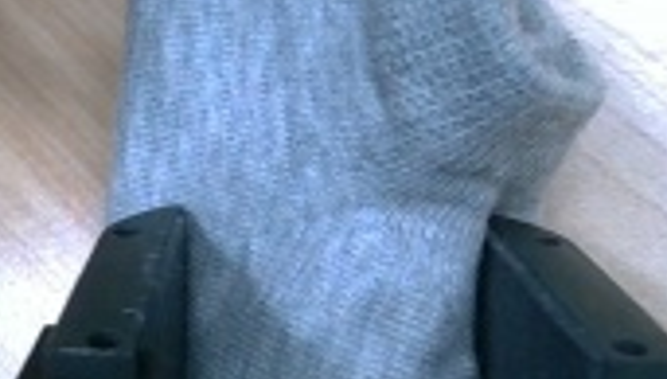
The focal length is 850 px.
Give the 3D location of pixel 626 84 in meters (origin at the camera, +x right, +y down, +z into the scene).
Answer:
(0.038, -0.014, 0.117)

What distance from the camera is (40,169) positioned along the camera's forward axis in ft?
0.419

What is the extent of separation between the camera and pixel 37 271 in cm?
12.5

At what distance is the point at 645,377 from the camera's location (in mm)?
67

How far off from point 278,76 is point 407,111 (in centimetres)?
1.4

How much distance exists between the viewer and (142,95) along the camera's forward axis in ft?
0.291

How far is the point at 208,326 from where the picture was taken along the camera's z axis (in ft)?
0.279

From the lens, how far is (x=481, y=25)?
0.076 metres

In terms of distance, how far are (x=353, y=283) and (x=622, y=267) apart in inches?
1.89

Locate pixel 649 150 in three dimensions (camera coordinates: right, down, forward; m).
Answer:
(0.041, -0.005, 0.115)

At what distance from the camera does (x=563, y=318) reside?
7.3 centimetres

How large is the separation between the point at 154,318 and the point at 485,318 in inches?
1.30

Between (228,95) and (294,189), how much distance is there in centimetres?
1.2

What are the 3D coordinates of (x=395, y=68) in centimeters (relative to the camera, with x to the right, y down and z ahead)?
(0.5, -1.1, 7.8)

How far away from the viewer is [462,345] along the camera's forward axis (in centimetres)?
8.3

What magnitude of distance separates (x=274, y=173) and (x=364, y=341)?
1.9 centimetres

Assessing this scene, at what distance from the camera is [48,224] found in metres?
0.126
